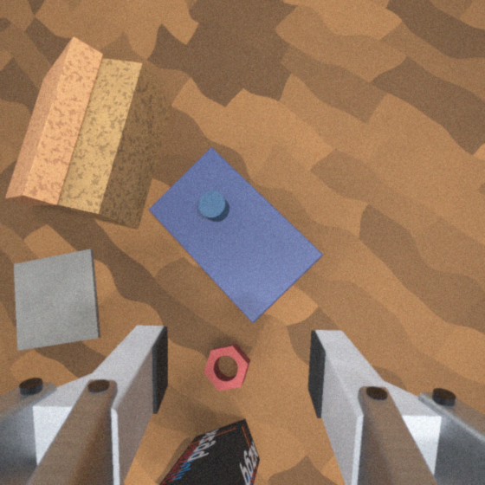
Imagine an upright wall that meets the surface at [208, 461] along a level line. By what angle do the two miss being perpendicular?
90°
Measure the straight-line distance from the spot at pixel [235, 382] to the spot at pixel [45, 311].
15.5 centimeters
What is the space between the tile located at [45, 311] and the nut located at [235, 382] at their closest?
8.5 centimeters
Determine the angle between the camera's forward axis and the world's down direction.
13°
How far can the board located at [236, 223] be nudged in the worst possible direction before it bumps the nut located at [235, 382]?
1.9 centimeters
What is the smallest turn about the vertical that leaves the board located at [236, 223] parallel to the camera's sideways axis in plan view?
46°
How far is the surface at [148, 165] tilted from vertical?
0°
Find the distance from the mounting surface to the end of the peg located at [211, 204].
1.4 centimeters
